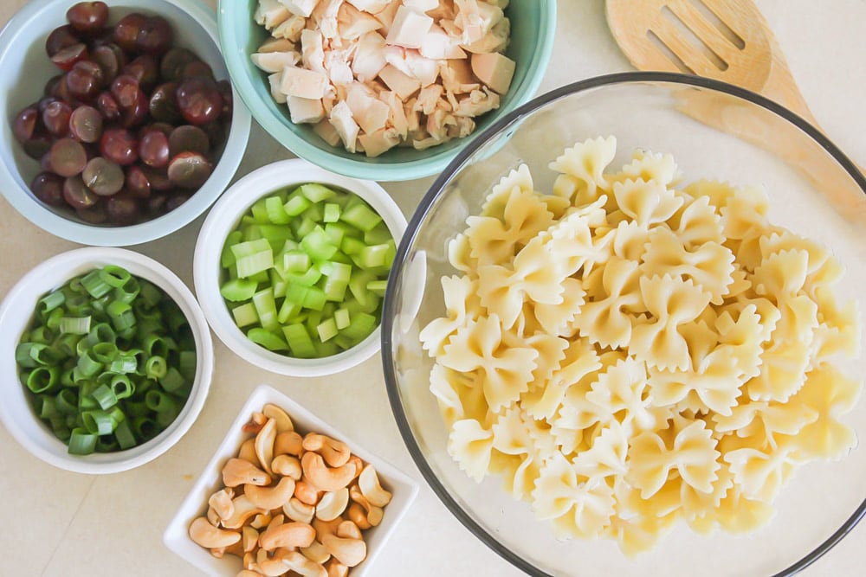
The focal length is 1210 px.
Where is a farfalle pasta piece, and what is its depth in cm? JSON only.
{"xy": [667, 322], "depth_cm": 49.0}
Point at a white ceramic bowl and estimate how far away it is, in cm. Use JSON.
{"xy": [230, 221], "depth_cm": 55.9}
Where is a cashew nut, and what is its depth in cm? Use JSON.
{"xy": [287, 535], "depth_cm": 54.7}
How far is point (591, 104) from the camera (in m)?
0.525
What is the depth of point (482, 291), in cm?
50.1
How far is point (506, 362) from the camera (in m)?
0.497
